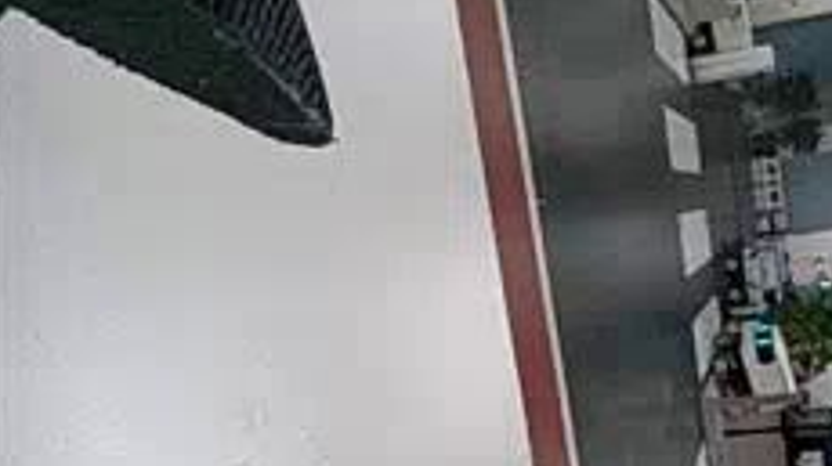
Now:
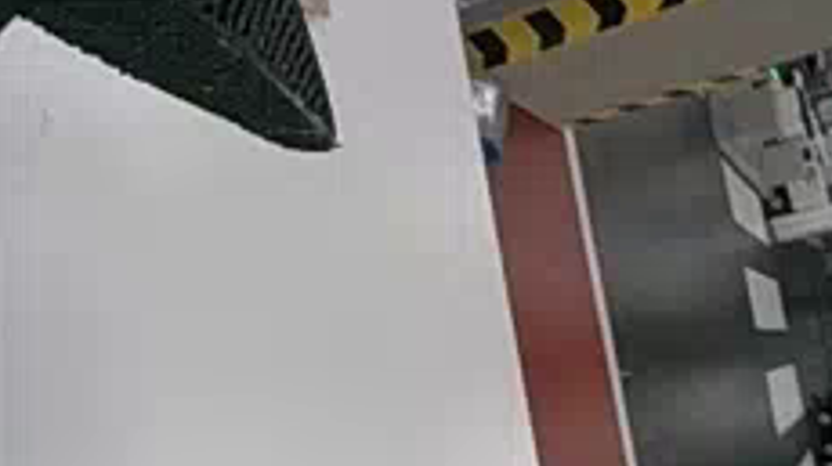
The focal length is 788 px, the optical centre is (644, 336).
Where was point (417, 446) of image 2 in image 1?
[395, 204]
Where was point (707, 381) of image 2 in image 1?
[621, 218]
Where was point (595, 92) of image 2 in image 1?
out of view
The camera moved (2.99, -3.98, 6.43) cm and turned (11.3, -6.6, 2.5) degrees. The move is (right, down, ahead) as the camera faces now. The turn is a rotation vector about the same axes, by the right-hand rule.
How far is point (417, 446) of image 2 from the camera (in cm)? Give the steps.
In image 1: (395, 204)
Lens distortion: small
With the camera's turn undone = (395, 204) rotated by (-11.3, 6.6, -2.5) degrees = (492, 371)
Disparity in x = 492 − 417 = 75 px
Pixels from centre = 492 − 644 = -152 px
Depth = (focal length × move right − pixels from centre × move ahead) ÷ disparity = (788 × 2.99 − (-152) × 6.43) ÷ 75 = (2356.12 − (-977.36)) ÷ 75 = 3333.48 ÷ 75 = 44.4 cm
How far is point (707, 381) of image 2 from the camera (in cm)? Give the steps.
In image 1: (621, 218)
Lens distortion: small
With the camera's turn undone = (621, 218) rotated by (-11.3, 6.6, -2.5) degrees = (710, 373)
Disparity in y = 373 − 381 = -8 px, too small to triangulate
Depth by eye ≈ 468.6 cm
